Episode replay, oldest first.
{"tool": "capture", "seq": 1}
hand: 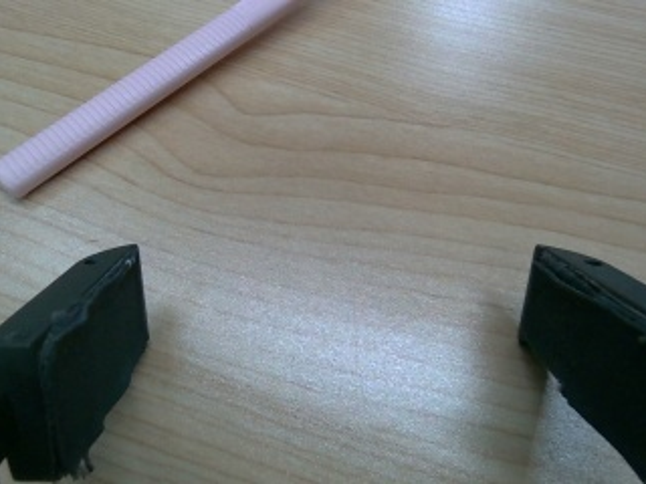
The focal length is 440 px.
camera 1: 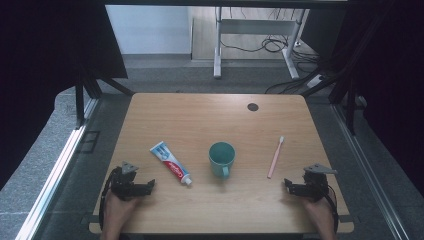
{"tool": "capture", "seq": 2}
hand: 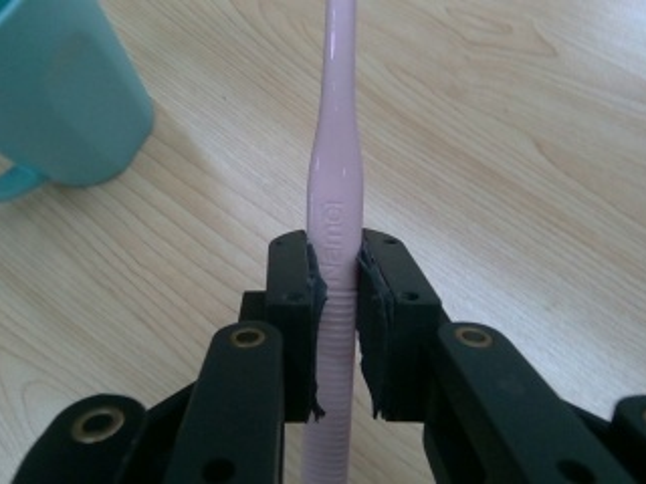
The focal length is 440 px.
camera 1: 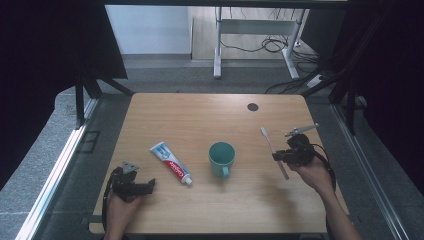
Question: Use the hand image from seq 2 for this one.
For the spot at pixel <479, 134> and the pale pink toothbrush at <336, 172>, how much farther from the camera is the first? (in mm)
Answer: about 122 mm

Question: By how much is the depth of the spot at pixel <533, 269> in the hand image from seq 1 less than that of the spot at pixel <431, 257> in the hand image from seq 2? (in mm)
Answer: 115 mm

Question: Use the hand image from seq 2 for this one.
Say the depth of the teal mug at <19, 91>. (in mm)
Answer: about 150 mm

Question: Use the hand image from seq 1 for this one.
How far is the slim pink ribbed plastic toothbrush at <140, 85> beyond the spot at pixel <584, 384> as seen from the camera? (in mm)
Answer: about 52 mm

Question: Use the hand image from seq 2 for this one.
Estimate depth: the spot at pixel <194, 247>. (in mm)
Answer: about 210 mm

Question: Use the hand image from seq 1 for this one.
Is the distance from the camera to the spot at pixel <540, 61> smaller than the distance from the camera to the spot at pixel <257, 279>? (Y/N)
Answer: N

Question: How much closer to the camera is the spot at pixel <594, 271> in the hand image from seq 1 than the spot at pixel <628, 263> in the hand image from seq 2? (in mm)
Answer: 116 mm

